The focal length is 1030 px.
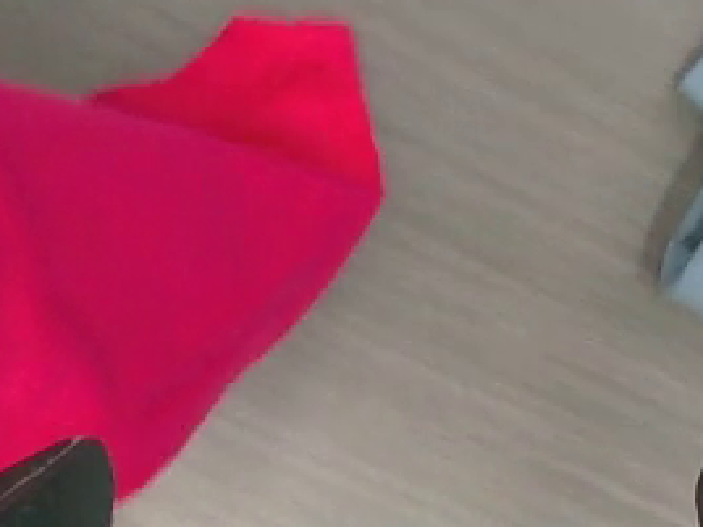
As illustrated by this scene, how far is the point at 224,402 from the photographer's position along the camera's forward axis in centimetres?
40.3

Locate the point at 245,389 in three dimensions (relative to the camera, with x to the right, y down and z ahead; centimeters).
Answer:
(-4.1, 5.0, 40.5)

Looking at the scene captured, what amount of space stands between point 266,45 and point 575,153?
0.132 metres

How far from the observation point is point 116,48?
1.345ft

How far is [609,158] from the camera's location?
42.5cm

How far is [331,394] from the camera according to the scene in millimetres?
407

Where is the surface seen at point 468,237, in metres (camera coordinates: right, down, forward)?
(0.048, -0.010, 0.417)

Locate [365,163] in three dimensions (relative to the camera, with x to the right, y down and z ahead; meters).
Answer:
(0.006, -0.039, 0.412)

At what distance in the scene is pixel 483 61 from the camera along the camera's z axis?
0.424 metres

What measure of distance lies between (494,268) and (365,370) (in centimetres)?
6.7

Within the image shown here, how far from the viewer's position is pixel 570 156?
42.4 cm

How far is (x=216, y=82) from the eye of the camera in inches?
16.16

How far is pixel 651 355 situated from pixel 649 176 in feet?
0.245

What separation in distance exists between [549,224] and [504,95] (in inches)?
2.19

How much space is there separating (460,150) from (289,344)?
0.104 metres

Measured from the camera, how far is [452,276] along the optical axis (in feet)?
1.364

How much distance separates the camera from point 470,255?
1.368 feet

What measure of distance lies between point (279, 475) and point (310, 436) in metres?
0.020
